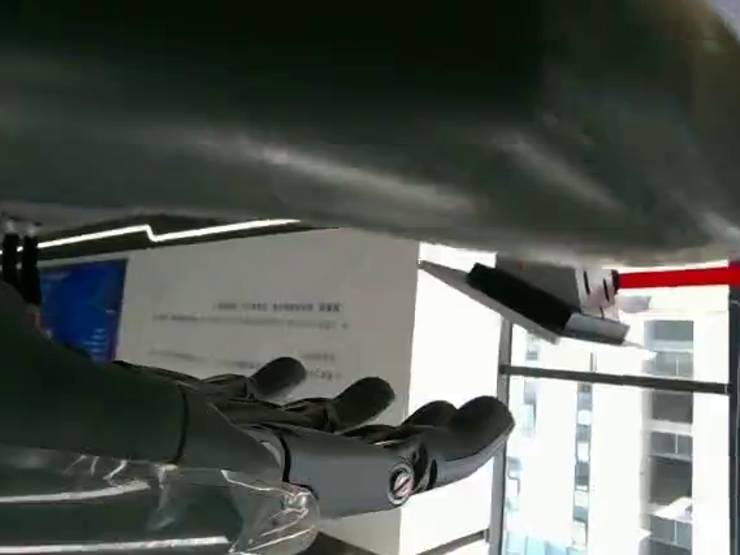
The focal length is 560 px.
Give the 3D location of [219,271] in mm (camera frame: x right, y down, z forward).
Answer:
(-1010, -44, 3757)

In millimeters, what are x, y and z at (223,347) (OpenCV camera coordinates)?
(-924, 441, 3529)

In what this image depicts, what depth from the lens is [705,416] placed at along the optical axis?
9.450 feet

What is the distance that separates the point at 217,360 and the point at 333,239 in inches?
42.96

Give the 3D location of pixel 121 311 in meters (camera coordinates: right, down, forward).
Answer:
(-1.896, 0.258, 4.262)

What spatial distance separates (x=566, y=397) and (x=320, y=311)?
152.2cm

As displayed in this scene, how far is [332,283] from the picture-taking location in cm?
314.7

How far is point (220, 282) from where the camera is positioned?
12.212 ft

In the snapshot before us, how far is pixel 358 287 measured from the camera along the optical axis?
3036 mm

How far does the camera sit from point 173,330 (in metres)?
3.857

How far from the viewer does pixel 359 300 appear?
3015 millimetres

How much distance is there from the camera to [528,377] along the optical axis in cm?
346.4

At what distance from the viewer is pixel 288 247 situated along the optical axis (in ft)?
11.275

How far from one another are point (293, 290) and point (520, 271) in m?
2.381

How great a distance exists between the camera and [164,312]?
398.1 centimetres
